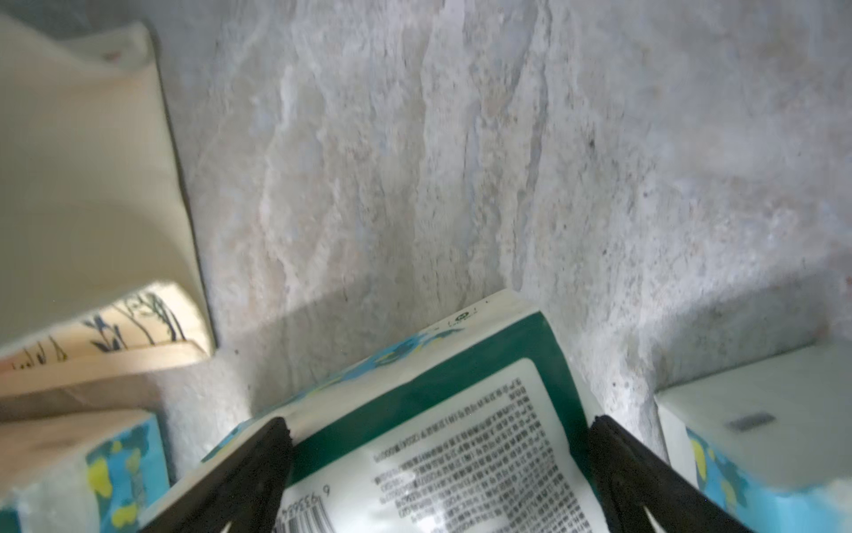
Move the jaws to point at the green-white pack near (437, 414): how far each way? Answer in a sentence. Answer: Lining up the fingers on the green-white pack near (437, 414) means moving them 1 mm to the right and 15 mm up.
